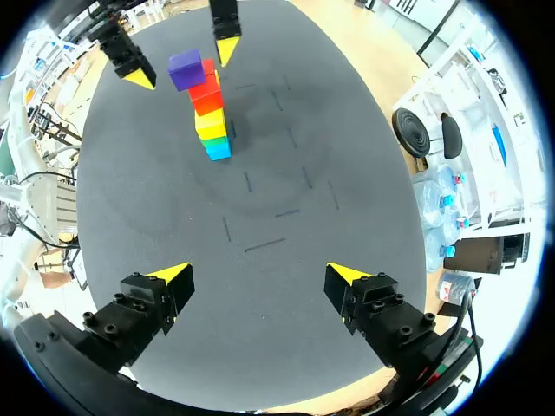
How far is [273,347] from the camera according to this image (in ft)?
0.732

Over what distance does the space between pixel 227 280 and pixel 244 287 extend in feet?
0.082

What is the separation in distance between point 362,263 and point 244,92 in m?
0.344

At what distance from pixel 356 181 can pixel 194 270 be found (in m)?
0.279

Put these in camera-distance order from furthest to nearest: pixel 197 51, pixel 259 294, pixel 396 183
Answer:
pixel 396 183
pixel 259 294
pixel 197 51

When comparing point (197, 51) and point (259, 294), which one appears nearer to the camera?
point (197, 51)

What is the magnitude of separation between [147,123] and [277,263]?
32.8 cm

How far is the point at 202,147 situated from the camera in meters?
0.261

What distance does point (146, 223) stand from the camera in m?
0.243

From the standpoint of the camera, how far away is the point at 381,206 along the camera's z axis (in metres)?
0.258

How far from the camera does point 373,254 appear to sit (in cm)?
24.8

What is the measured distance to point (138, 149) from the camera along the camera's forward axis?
25.8 cm

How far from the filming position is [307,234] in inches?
9.81

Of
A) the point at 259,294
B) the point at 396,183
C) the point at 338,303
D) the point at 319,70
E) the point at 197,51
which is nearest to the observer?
the point at 338,303

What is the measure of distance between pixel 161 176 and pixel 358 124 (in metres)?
0.344

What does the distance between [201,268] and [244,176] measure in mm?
145

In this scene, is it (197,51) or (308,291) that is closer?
(197,51)

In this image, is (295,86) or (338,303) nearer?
(338,303)

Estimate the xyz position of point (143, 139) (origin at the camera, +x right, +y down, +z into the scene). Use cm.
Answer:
(-21.8, -11.1, 26.1)

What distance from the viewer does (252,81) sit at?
0.282 meters

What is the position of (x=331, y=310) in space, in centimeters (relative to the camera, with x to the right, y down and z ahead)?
(10.2, 16.9, 23.4)

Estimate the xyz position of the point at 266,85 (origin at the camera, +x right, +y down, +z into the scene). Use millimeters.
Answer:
(2, -209, 281)

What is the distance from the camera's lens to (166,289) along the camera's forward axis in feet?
0.223
